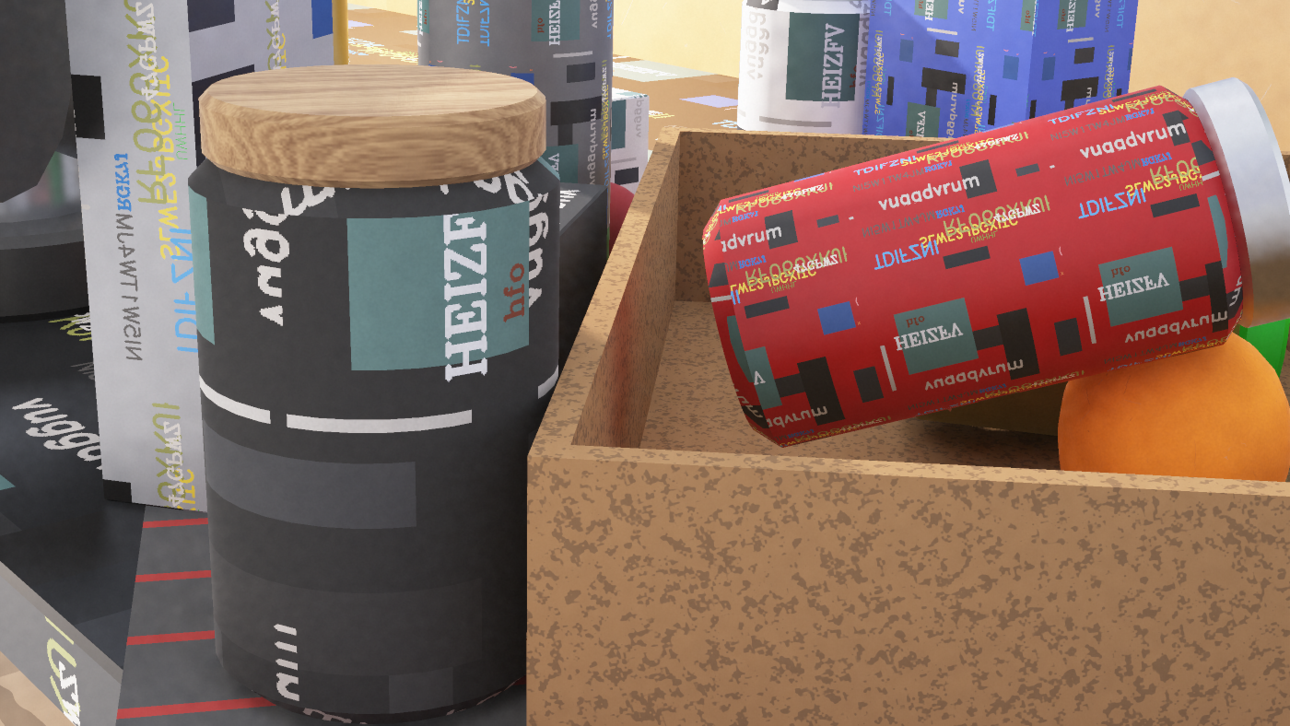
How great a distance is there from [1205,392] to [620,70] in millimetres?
960

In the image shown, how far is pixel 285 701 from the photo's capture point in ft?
1.279

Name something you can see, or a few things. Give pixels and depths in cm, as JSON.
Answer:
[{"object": "jar", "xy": [1002, 261], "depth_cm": 42.2}]

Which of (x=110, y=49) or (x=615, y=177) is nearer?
(x=110, y=49)

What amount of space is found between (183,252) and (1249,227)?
0.283 meters

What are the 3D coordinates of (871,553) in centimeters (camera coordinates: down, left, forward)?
(3.9, -4.6, 35.1)

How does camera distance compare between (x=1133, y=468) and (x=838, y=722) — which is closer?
(x=838, y=722)

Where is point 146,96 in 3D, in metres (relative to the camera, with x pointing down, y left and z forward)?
(-0.073, 0.136, 0.470)

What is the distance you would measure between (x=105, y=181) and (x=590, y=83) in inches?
8.78

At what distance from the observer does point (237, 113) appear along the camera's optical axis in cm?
35.7

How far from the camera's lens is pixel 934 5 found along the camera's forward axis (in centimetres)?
74.0

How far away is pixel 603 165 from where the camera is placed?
2.207ft

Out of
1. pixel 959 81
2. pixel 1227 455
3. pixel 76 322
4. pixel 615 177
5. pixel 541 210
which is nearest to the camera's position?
pixel 541 210

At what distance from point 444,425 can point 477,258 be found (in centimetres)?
3.7

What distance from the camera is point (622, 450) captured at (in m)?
0.355

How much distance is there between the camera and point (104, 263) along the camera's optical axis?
1.605ft

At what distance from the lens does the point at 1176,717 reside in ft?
1.169

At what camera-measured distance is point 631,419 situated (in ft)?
1.702
